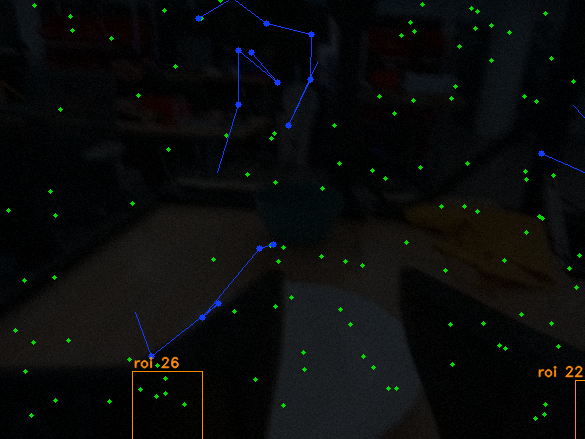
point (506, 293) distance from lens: 53 cm
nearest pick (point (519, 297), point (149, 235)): Point (519, 297)
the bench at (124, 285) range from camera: 51 cm
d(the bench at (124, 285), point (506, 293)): 51 cm
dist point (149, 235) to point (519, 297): 57 cm
